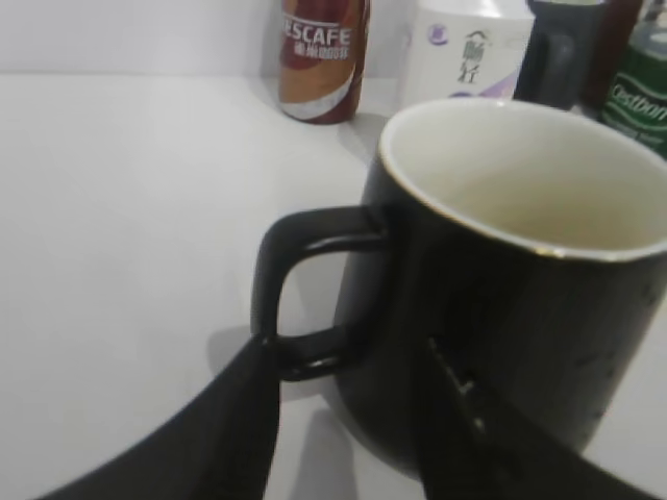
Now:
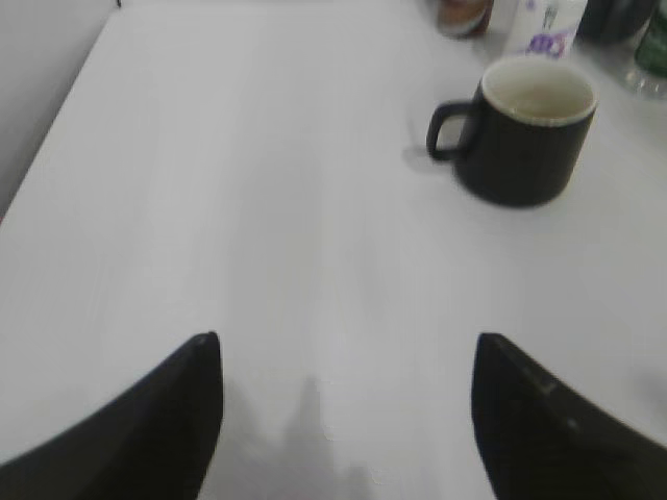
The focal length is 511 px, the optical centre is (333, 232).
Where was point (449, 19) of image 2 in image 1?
[298, 91]
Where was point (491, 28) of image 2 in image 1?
[362, 111]
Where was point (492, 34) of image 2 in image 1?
[366, 119]
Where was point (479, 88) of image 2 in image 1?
[379, 168]
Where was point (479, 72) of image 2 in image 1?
[357, 169]
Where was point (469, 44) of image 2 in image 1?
[333, 131]
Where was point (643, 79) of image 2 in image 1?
hidden
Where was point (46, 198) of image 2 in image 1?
out of view
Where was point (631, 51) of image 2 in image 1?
hidden
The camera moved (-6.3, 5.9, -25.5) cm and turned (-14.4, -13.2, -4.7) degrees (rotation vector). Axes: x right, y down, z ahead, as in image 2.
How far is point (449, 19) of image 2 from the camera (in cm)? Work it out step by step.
Match in image 1: (298, 91)
Lens distortion: small
Without the rotation = (298, 91) rotated by (14.4, 13.2, 4.7) degrees = (439, -62)
Disparity in y = -62 - 19 = -81 px
Pixels from centre = -62 - 232 = -294 px
Depth = (focal length * move down - pixels from centre * move ahead) / disparity = (511 * 5.9 - (-294) * (-25.5)) / (-81) = (3014.9 - 7497) / (-81) = -4482.1 / (-81) = 55.3 cm
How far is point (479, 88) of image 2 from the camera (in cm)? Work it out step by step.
Match in image 1: (379, 168)
Lens distortion: small
Without the rotation = (379, 168) rotated by (14.4, 13.2, 4.7) degrees = (522, 32)
Disparity in y = 32 - 88 = -56 px
Pixels from centre = 32 - 232 = -200 px
Depth = (focal length * move down - pixels from centre * move ahead) / disparity = (511 * 5.9 - (-200) * (-25.5)) / (-56) = (3014.9 - 5100) / (-56) = -2085.1 / (-56) = 37.2 cm
